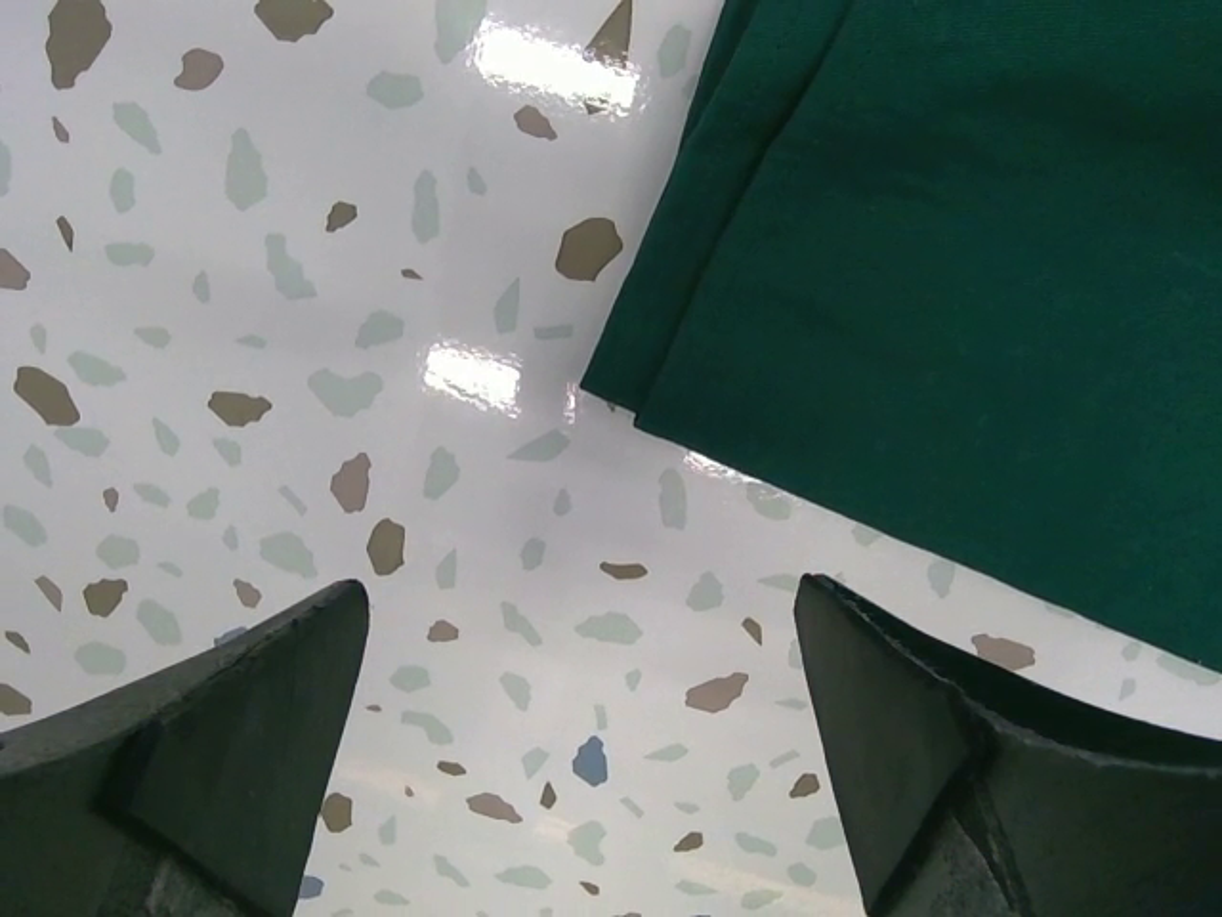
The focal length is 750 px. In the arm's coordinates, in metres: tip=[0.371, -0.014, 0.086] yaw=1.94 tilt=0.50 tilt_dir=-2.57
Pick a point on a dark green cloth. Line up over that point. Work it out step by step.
Dark green cloth: pixel (936, 316)
Going straight down, the gripper lands at: (619, 461)
Gap right in the image ≈ 0.083 m
Gap up in the image ≈ 0.044 m
Image right, in the arm's axes = (cos(yaw), sin(yaw)) = (cos(1.94), sin(1.94)) = (-0.361, 0.933)
Image up, in the arm's axes = (-sin(yaw), cos(yaw)) = (-0.933, -0.361)
Move = gap right × image right + gap up × image up = 0.083 × (-0.361, 0.933) + 0.044 × (-0.933, -0.361) = (-0.071, 0.062) m
New position = tip + move = (0.371, -0.014) + (-0.071, 0.062) = (0.300, 0.048) m
Distance to move = √((-0.071)² + 0.062²) = 0.094 m
Lined up to begin with (within 0.02 m)? 0.094 ≥ 0.02, so no
